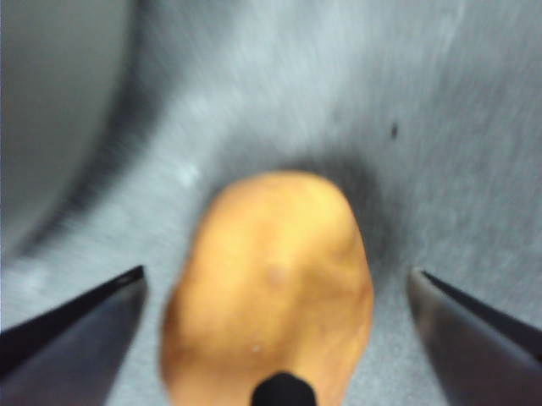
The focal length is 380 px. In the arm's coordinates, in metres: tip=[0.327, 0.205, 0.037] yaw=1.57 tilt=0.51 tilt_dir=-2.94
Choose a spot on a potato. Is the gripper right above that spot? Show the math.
Potato: pixel (272, 287)
Going straight down, the gripper lands at: (277, 275)
Offset right in the image ≈ 0.003 m
Offset up in the image ≈ 0.000 m
Image right, in the arm's axes = (cos(yaw), sin(yaw)) = (cos(1.57), sin(1.57)) = (0.001, 1.000)
Image up, in the arm's axes = (-sin(yaw), cos(yaw)) = (-1.000, 0.001)
Move = offset right × image right + offset up × image up = 0.003 × (0.001, 1.000) + 0.000 × (-1.000, 0.001) = (0.000, 0.003) m
Goal = tip + move = (0.327, 0.205) + (0.000, 0.003) = (0.327, 0.208) m
Length of the move = √(0.000² + 0.003²) = 0.003 m
Lined up (within 0.02 m)? 0.003 < 0.02, so yes
